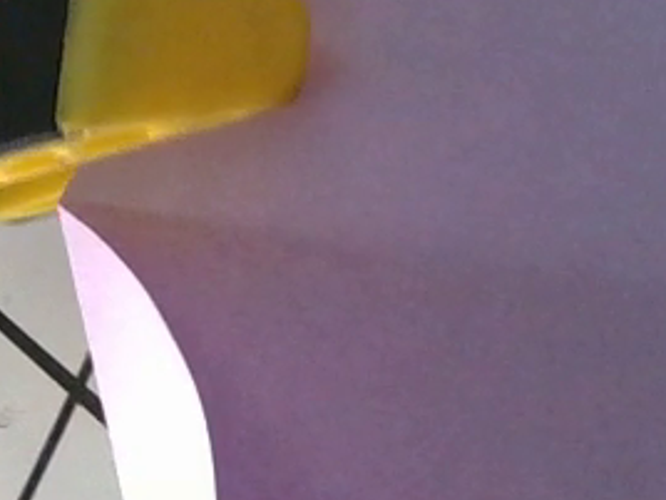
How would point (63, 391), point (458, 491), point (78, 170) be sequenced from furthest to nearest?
1. point (63, 391)
2. point (78, 170)
3. point (458, 491)

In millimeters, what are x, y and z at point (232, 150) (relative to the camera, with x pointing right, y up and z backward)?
(-15, 14, -143)

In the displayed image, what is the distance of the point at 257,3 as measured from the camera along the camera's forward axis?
13.3cm

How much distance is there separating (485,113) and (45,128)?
6.2cm

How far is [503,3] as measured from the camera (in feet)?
0.49

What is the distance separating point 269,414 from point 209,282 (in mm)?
21

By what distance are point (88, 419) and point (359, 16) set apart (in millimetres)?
103

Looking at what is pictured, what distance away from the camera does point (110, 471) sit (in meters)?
0.19

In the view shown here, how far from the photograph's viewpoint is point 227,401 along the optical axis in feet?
0.41

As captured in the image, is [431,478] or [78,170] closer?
[431,478]

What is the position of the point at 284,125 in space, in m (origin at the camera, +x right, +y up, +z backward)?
(-0.007, 0.018, -0.144)

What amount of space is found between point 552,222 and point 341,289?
0.096 feet

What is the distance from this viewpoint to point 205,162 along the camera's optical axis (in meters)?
0.14

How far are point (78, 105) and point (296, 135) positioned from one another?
0.122 feet

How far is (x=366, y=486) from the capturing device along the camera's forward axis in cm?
12.1

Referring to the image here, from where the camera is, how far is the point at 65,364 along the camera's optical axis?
21.0cm

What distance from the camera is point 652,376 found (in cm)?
12.8

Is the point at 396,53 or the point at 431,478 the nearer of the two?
the point at 431,478

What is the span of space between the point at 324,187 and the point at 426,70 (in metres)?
0.02

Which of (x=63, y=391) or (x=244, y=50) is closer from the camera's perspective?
(x=244, y=50)

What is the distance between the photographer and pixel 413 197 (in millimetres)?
137

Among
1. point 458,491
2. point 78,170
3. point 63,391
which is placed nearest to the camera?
point 458,491

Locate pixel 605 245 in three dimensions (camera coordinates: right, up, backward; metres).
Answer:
(0.035, 0.001, -0.133)
